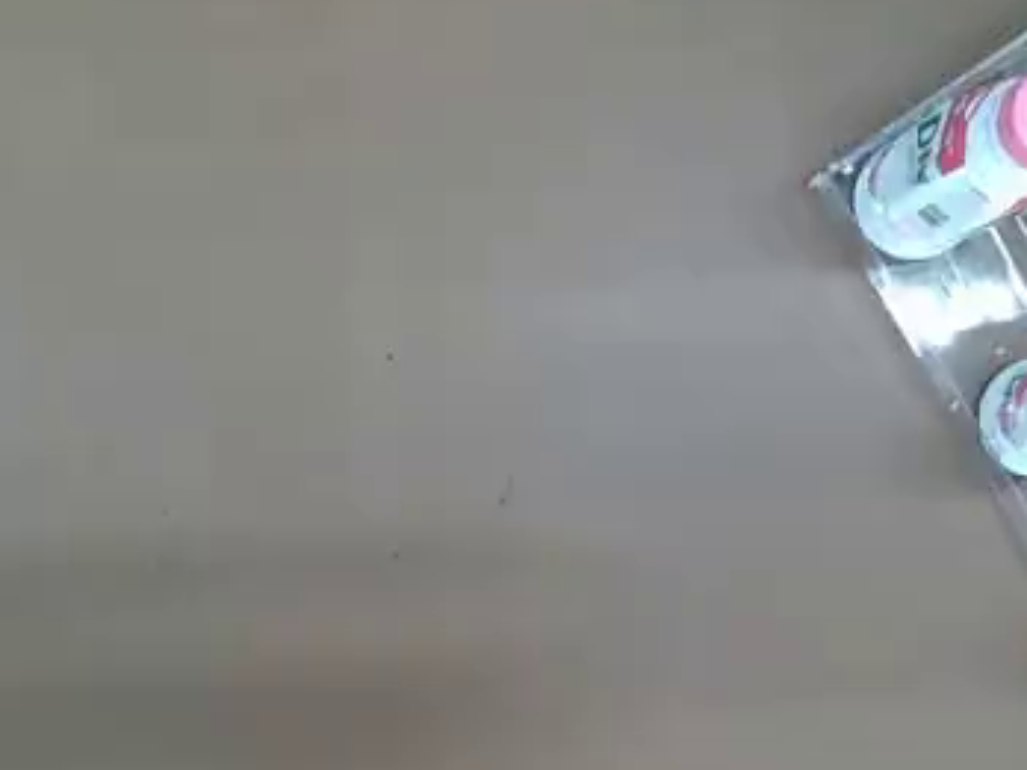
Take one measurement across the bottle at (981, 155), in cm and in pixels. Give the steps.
Real size ≈ 5.5 cm
Edges: (952, 98), (1010, 211)
Apparent size = sqrt((1010 - 952)^2 + (211 - 98)^2) = 127 px
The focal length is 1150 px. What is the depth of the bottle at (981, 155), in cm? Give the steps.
Depth = focal length * real size / apparent size = 1150 * 5.5 / 127 = 49.8 cm
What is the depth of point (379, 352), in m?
0.64
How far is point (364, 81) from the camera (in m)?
0.63
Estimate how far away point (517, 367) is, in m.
0.64
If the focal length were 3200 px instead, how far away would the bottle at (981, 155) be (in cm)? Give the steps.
Depth = focal length * real size / apparent size = 3200 * 5.5 / 127 = 138.6 cm
